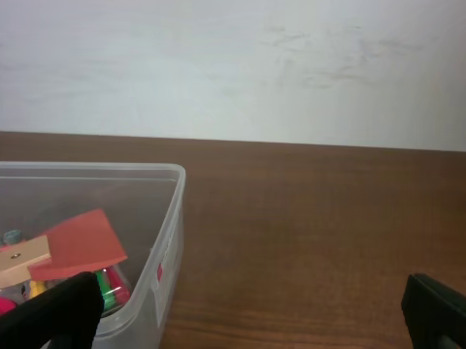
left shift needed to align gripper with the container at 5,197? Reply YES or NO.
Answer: YES.
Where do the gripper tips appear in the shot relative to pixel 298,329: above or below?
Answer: Above.
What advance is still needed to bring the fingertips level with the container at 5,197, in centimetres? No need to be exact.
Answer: 22 centimetres.
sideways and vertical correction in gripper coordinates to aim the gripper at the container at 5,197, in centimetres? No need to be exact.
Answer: 26 centimetres to the left, 9 centimetres down.
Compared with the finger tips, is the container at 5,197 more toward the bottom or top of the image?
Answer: Top.
